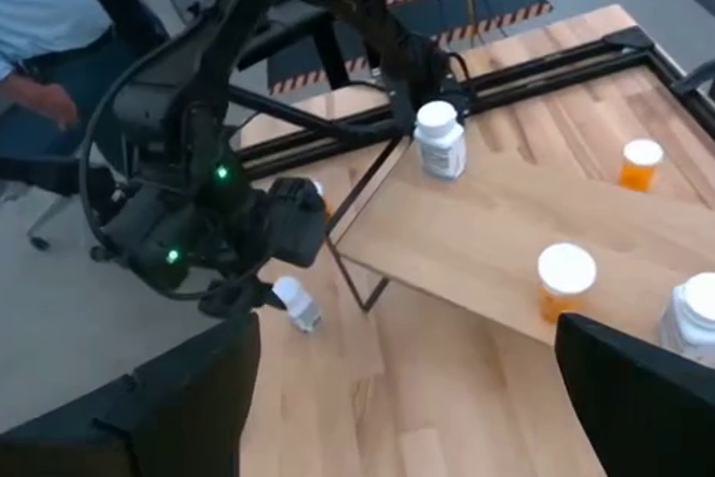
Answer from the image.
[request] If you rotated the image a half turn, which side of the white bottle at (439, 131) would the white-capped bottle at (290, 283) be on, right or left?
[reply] right
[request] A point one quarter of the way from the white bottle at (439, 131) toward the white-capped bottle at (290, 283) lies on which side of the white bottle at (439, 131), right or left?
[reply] left
